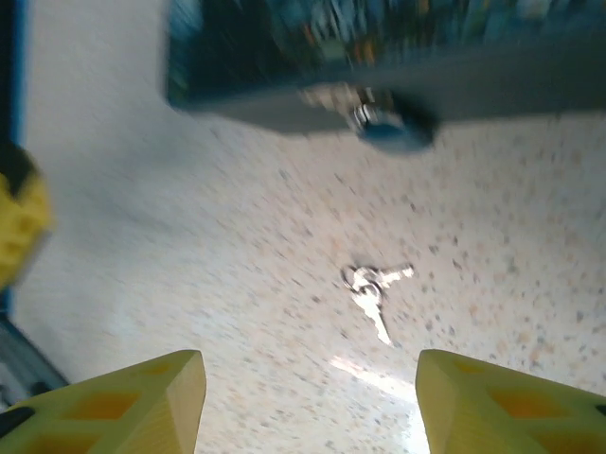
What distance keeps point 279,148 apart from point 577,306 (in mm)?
163

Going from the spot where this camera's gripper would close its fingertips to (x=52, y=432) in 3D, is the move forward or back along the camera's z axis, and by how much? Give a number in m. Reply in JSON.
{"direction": "back", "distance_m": 0.035}

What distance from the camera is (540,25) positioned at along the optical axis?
7.6 centimetres

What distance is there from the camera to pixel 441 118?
150 millimetres

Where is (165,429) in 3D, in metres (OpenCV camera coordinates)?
(-0.027, 0.038, 0.071)

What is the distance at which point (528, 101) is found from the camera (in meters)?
0.120

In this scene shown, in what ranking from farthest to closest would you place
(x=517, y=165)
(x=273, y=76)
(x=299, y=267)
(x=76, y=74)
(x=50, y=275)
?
(x=50, y=275), (x=76, y=74), (x=299, y=267), (x=517, y=165), (x=273, y=76)

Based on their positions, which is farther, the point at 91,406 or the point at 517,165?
the point at 517,165

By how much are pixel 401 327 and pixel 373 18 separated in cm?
12.8

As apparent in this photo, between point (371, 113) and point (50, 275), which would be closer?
point (371, 113)

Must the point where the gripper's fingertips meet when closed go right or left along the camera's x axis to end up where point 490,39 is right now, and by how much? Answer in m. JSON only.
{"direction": "right", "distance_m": 0.040}

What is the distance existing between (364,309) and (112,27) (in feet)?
1.210

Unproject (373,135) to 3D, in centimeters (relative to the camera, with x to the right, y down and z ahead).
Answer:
(2.8, -3.9, 15.0)

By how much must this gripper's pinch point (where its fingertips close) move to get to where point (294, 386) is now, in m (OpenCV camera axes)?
(-0.007, 0.055, 0.119)

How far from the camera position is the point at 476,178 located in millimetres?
153

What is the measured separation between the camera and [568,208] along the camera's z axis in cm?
13.3

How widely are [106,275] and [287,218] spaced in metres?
0.241

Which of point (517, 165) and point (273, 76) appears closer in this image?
point (273, 76)

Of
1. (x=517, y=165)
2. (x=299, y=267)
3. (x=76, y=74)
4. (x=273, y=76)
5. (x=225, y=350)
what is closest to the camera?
(x=273, y=76)

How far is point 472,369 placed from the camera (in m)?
0.077

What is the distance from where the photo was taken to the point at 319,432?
201 mm

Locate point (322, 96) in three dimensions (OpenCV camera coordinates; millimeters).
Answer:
(6, -45, 123)

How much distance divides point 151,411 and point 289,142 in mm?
174

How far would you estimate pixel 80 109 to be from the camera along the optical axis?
1.337ft

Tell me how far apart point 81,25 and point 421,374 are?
19.43 inches

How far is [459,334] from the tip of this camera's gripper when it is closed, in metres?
0.090

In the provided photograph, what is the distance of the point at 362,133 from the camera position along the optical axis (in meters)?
0.153
